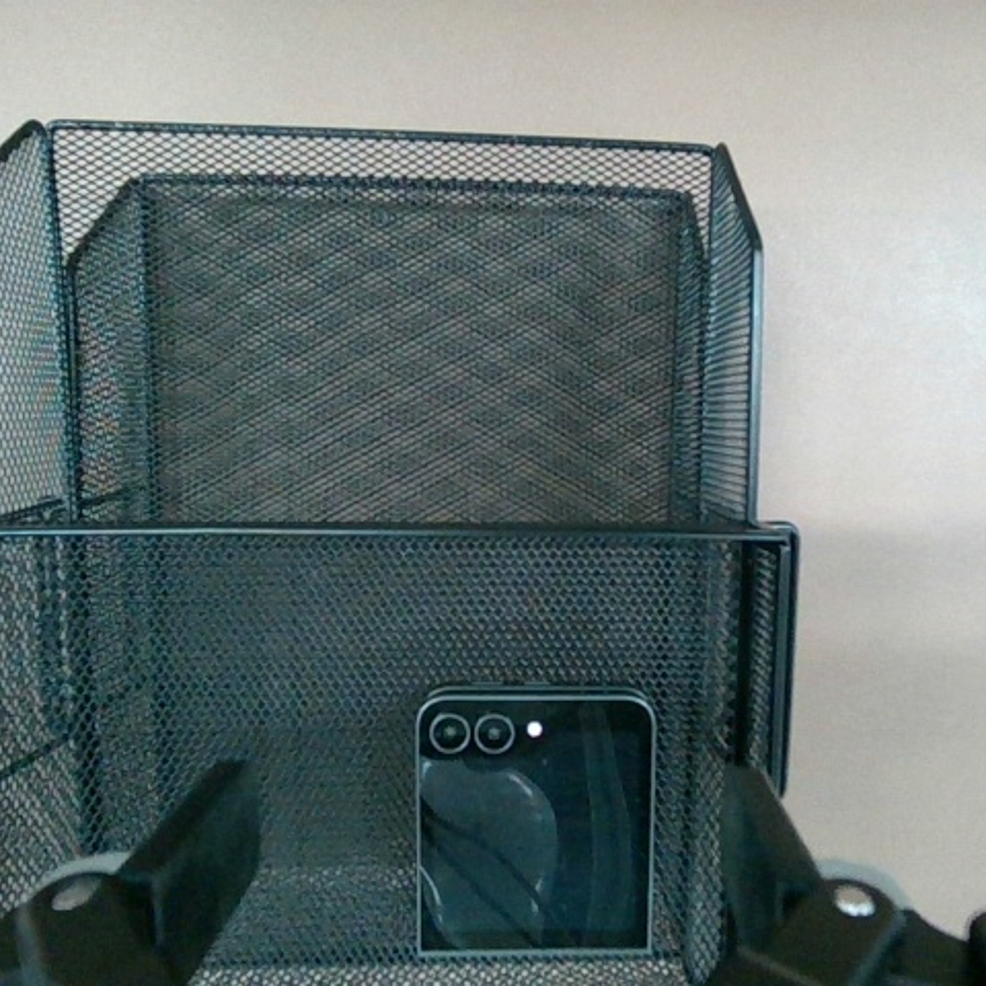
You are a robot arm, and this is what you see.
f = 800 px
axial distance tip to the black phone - 2.8 in.
